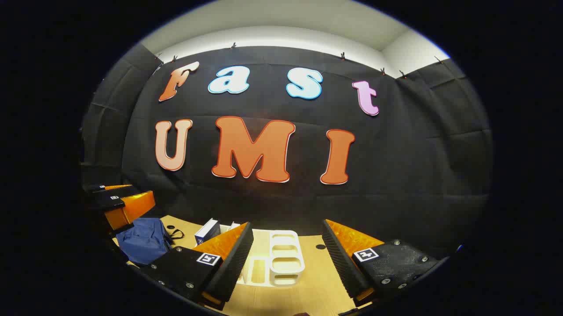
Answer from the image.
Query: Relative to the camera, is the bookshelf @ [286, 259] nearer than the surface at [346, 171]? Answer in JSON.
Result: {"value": true}
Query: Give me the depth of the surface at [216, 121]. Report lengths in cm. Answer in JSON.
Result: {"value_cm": 59.2}
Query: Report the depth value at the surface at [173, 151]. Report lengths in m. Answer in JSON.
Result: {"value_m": 0.584}
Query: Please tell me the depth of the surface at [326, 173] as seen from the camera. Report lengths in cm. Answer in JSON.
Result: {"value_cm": 63.7}
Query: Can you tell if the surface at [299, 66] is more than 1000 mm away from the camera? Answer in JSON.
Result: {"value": false}
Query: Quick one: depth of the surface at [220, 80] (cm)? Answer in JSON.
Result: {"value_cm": 61.4}
